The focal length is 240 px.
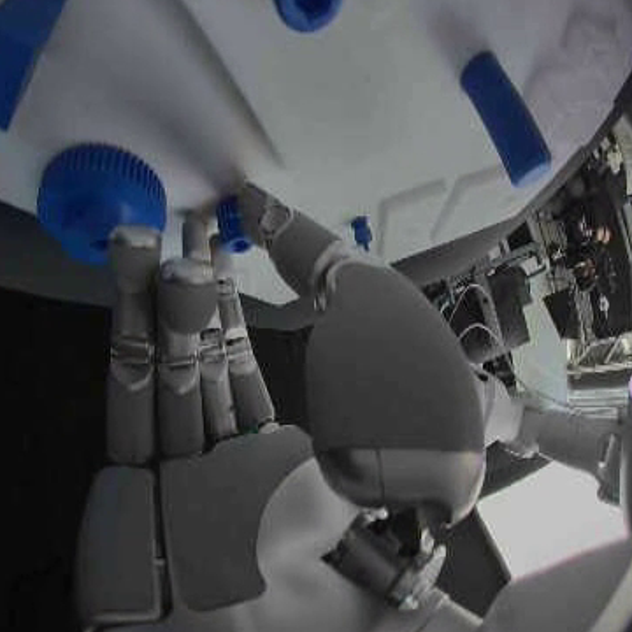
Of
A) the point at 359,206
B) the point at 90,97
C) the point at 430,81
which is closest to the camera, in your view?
the point at 90,97

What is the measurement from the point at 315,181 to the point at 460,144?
0.298 ft

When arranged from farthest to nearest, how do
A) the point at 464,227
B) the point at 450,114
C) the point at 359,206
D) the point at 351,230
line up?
the point at 464,227, the point at 351,230, the point at 359,206, the point at 450,114

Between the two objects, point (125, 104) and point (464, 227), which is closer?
point (125, 104)

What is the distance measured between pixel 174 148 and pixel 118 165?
0.023 m

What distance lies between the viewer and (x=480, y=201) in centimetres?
18.0

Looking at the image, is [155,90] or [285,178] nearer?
[155,90]

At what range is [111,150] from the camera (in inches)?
2.23

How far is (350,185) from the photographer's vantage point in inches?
5.22

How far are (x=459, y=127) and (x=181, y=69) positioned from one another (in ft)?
0.420

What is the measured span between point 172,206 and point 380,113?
10.2cm

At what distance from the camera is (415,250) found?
280 millimetres

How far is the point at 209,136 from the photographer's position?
0.242ft

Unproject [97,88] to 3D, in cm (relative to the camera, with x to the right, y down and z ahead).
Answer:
(-6.4, -5.5, 3.7)

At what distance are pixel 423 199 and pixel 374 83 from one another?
0.109 m

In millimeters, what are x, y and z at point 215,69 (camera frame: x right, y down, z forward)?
(-29, -61, 52)

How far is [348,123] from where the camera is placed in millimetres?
76

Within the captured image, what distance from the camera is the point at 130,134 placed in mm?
57

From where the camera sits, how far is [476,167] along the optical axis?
0.140m

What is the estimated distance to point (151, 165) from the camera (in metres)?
0.074

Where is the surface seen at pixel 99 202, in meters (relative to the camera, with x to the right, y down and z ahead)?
(-0.082, -0.034, 0.061)

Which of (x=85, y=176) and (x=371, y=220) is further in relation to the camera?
(x=371, y=220)

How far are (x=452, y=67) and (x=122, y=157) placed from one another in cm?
12.6
